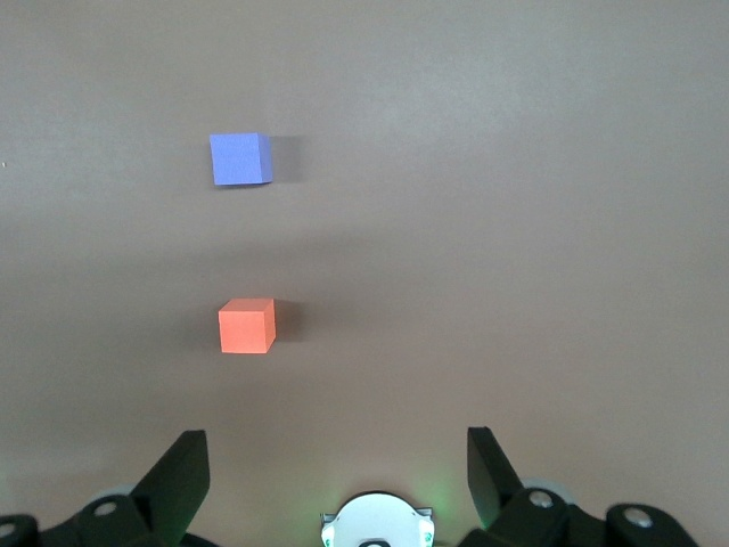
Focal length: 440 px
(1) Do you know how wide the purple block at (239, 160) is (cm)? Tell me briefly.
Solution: Roughly 7.6 cm.
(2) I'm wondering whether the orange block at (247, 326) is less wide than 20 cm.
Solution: Yes
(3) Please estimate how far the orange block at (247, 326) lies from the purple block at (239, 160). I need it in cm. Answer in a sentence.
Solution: My estimate is 21.7 cm.
